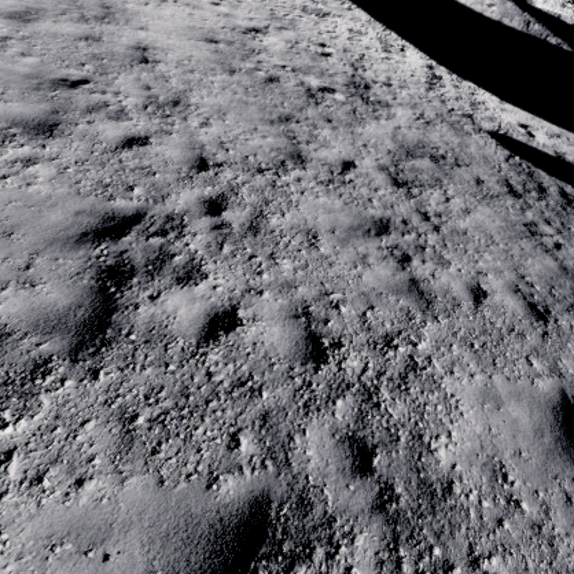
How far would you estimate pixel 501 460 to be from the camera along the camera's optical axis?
13.1 feet

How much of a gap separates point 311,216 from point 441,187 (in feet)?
14.3

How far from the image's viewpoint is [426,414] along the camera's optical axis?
4.29 m

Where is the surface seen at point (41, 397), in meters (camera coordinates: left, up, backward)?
(1.93, -0.90, -3.60)

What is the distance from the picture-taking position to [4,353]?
3.86 meters

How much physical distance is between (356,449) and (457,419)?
1.30 metres

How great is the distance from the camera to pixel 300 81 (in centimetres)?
1267

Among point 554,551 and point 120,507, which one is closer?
point 120,507

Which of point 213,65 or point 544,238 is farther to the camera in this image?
point 213,65

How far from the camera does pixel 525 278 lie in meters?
7.50

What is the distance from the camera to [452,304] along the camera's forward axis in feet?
20.2

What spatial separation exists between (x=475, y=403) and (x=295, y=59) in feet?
41.1

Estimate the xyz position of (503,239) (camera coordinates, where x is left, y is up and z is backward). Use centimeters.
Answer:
(-435, 92, -862)

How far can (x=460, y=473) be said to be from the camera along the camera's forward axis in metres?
3.77

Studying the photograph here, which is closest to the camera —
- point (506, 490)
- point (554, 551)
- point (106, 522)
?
point (106, 522)

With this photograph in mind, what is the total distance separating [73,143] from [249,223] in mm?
2773

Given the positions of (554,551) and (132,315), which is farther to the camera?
(132,315)

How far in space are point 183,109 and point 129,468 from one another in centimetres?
738

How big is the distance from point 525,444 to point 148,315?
4.14 meters

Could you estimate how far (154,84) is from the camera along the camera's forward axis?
9.39m

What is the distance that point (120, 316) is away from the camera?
449cm

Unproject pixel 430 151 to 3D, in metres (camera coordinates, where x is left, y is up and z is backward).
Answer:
(-3.87, 3.53, -11.96)

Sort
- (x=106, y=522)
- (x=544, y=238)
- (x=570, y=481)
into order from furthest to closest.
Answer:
(x=544, y=238) → (x=570, y=481) → (x=106, y=522)
